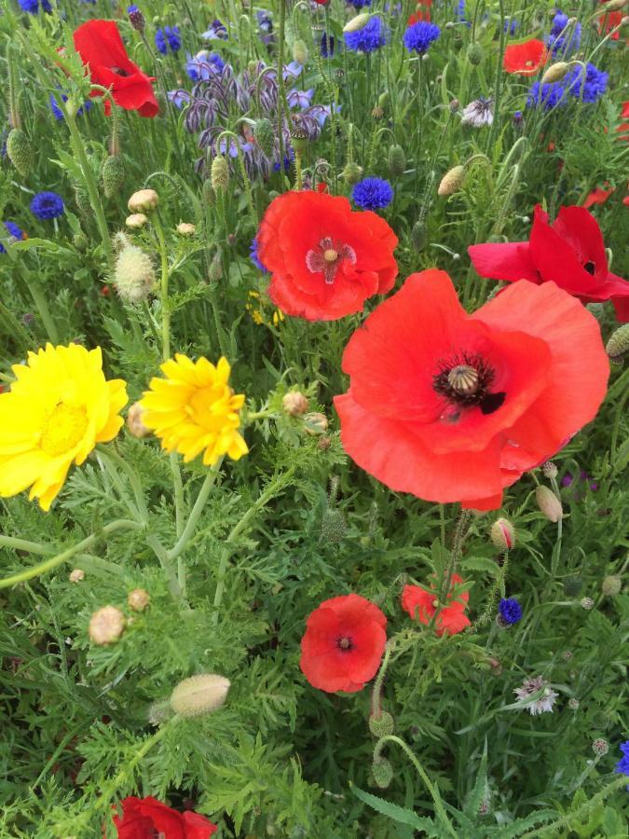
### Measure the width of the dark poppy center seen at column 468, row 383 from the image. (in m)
0.02 m.

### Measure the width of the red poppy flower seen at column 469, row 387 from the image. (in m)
0.08 m.

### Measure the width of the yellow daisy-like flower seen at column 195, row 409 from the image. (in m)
0.03 m.

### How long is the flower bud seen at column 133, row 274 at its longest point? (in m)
0.02 m.

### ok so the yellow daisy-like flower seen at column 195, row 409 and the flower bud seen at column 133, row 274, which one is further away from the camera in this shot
The flower bud.

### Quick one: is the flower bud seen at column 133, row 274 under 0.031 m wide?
Yep.

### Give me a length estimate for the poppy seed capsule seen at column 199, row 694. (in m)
0.02 m.

